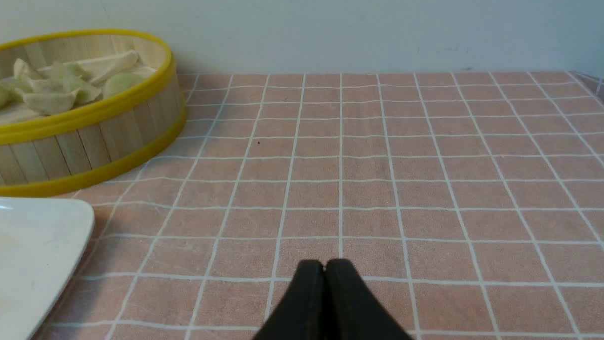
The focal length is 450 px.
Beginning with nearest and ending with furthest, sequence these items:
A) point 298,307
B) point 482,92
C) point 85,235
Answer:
point 298,307 < point 85,235 < point 482,92

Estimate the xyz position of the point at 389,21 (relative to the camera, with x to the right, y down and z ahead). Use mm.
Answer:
(108, -184, 566)

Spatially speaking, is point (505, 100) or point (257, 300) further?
point (505, 100)

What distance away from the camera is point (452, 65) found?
592 mm

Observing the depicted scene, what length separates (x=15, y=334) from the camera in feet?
0.928

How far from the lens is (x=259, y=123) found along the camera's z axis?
509 mm

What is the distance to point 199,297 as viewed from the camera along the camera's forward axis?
1.018 ft

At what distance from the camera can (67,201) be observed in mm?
368

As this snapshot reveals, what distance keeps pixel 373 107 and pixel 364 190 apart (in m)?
0.158

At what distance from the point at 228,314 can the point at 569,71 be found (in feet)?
1.723

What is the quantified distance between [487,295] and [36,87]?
492 mm

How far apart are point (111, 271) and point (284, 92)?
31.5cm

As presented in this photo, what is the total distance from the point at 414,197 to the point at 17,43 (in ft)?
1.676

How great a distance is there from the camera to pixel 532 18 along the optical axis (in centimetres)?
54.9

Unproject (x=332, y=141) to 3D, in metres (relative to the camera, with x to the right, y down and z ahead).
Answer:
(0.032, -0.029, 0.468)

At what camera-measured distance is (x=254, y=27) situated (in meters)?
0.585

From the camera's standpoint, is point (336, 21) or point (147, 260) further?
point (336, 21)

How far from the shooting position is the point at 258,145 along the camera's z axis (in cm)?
47.0

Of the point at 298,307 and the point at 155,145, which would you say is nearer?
the point at 298,307

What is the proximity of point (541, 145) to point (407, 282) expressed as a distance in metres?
0.231

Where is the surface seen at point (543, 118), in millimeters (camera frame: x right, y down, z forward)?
(258, -55, 485)

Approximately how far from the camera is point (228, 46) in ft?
1.975

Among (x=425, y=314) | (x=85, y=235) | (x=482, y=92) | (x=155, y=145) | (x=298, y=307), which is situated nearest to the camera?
(x=298, y=307)
